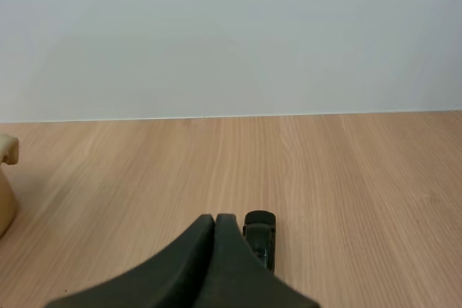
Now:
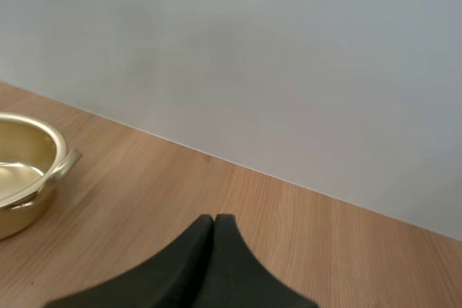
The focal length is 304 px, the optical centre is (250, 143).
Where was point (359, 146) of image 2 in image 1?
[345, 38]
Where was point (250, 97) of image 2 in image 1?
[203, 28]
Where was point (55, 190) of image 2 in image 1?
[16, 200]
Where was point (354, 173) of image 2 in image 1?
[351, 74]
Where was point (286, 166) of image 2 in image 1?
[275, 97]
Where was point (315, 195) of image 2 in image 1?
[318, 118]
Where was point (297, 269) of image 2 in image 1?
[324, 191]
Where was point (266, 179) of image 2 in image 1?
[258, 120]
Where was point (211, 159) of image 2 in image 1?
[191, 121]
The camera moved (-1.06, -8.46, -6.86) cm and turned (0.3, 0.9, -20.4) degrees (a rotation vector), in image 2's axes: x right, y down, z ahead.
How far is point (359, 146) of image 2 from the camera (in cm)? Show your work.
Match in image 1: (345, 38)
Lens distortion: small
Corrected for the turn = (345, 38) rotated by (-0.3, -0.9, 20.4) degrees = (370, 79)
Shift in y = 79 - 146 = -67 px
Pixels from centre = 79 - 143 = -64 px
Depth = (focal length * move down - pixels from centre * move ahead) / shift = (304 * (-8.46) - (-64) * (-6.86)) / (-67) = (-2571.84 - 439.04) / (-67) = -3010.88 / (-67) = 44.9 cm
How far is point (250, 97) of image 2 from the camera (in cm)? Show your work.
Match in image 1: (203, 28)
Lens distortion: small
Corrected for the turn = (203, 28) rotated by (-0.3, -0.9, 20.4) degrees = (241, 20)
Shift in y = 20 - 97 = -77 px
Pixels from centre = 20 - 143 = -123 px
Depth = (focal length * move down - pixels from centre * move ahead) / shift = (304 * (-8.46) - (-123) * (-6.86)) / (-77) = (-2571.84 - 843.78) / (-77) = -3415.62 / (-77) = 44.4 cm
